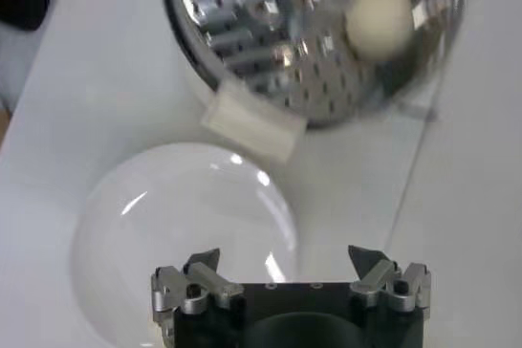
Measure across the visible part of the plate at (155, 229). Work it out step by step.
Actual size ~ 30.2 cm
Opposite edges: (74, 285), (274, 185)
Apparent size = sqrt((274 - 74)**2 + (285 - 185)**2) = 224 px
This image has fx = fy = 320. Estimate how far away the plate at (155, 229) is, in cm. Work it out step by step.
Distance from the camera = focal length * actual size / apparent size = 320 * 30.2 / 224 = 43.1 cm
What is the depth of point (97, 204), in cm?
41.2
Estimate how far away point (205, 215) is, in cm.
46.4
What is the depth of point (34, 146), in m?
0.407
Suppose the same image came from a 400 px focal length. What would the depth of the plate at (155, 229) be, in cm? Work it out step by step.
Distance from the camera = focal length * actual size / apparent size = 400 * 30.2 / 224 = 53.9 cm
